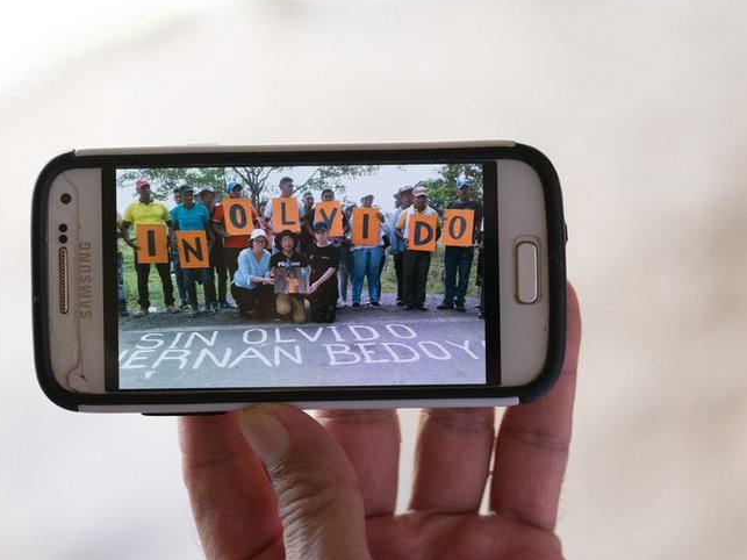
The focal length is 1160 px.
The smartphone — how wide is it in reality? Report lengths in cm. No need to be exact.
Best guess: 6 centimetres.
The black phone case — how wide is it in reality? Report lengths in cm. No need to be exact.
Best guess: 6 centimetres.
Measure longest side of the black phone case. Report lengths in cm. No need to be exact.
I'd guess 13 centimetres.
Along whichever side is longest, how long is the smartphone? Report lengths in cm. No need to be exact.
My estimate is 13 centimetres.
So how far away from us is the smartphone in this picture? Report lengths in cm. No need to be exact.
29 centimetres or so.
